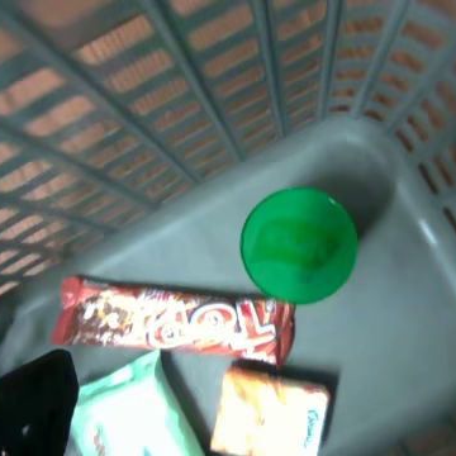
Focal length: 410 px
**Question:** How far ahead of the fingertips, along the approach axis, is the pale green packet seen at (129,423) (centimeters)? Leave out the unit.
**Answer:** 13.2

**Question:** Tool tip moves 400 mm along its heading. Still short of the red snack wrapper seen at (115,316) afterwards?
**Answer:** no

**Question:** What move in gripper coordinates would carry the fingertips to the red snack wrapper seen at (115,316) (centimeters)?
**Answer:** 11.4 to the left, 12.1 down and 17.6 forward

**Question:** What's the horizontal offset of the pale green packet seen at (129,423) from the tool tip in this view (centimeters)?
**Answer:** 9.9 to the left

